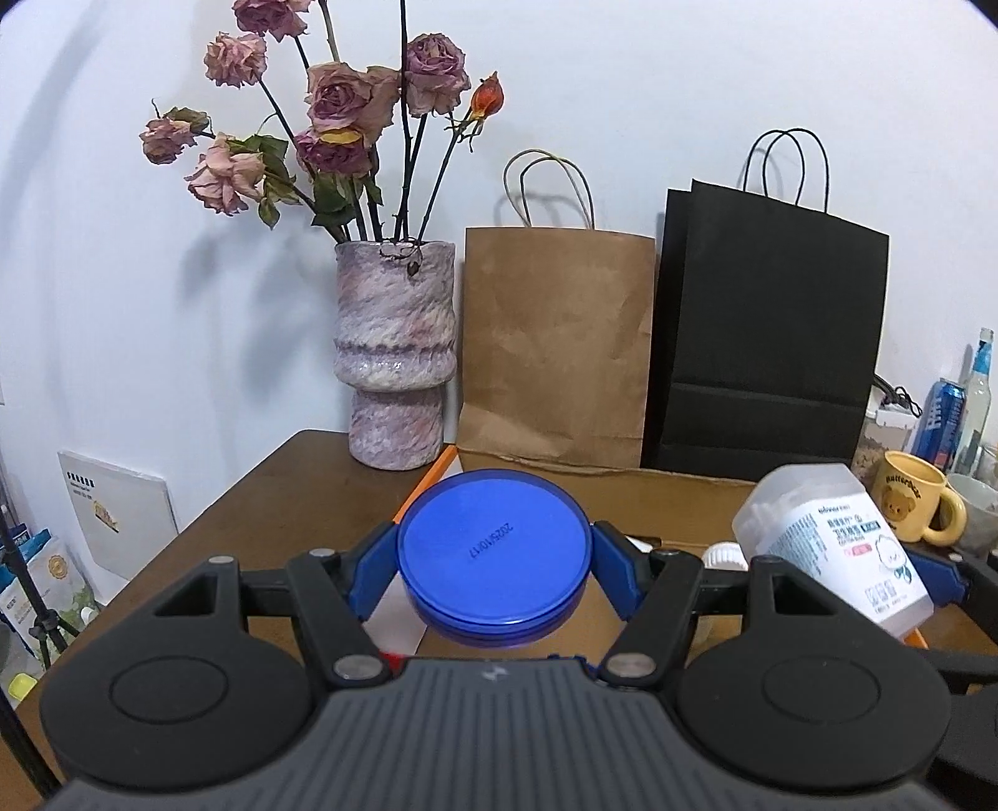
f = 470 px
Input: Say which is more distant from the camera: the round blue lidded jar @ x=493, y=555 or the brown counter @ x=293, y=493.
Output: The brown counter
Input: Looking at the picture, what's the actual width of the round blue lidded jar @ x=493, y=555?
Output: 0.060 metres
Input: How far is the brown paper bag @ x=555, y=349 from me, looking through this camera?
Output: 0.477 metres
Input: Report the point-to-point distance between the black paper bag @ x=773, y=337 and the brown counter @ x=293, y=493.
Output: 0.506 metres
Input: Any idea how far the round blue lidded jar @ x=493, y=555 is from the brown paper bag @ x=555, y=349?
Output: 0.362 metres
